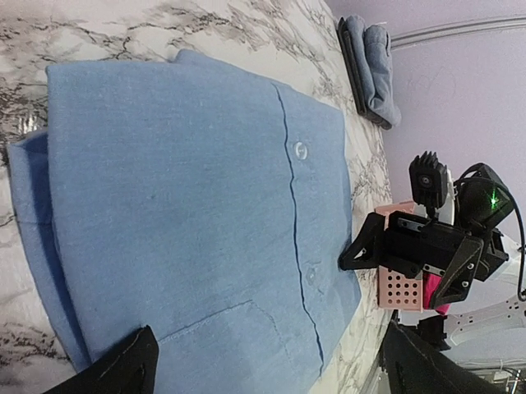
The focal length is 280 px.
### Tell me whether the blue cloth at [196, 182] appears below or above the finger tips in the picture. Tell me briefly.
In the picture, the blue cloth at [196, 182] is above the finger tips.

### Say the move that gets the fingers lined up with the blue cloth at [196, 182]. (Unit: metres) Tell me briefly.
I'd say 0.032 m to the left and 0.046 m up.

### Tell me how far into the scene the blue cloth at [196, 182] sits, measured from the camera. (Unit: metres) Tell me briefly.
Depth: 0.117 m.

